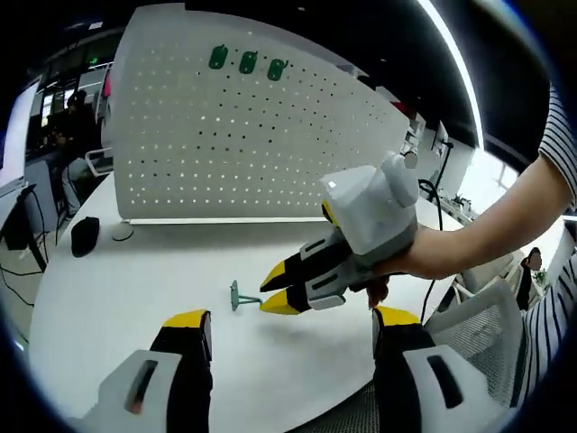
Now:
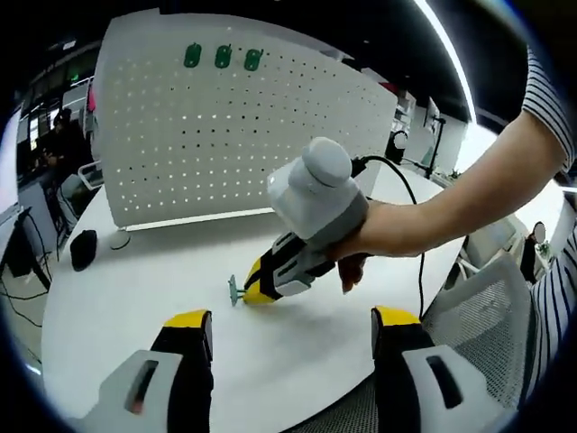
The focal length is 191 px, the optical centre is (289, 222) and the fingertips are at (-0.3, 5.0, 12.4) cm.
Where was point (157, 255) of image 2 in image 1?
[160, 252]
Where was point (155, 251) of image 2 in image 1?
[159, 247]
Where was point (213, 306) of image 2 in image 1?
[213, 309]
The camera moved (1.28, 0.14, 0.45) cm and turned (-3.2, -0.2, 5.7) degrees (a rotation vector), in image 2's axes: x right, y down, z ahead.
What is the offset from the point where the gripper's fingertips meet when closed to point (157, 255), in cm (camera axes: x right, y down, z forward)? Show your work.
Match in image 1: (160, 252)
Lens distortion: too large to triangulate
Estimated depth: about 25.9 cm
Right of the camera: about -22.1 cm
Down from the camera: about 5.6 cm
From the fingertips = (right, down, depth) - fingertips = (-22.1, 5.6, 25.9) - (-0.3, 5.0, 12.4) = (-21.8, 0.6, 13.5) cm
Between the fingers? no
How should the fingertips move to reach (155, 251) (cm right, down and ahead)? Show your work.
Match in image 1: (159, 247)
Lens distortion: too large to triangulate
Estimated depth: about 26.6 cm
Right of the camera: about -23.0 cm
Down from the camera: about 5.0 cm
From the fingertips = (right, down, depth) - fingertips = (-23.0, 5.0, 26.6) - (-0.3, 5.0, 12.4) = (-22.7, 0.0, 14.2) cm
Between the fingers? no
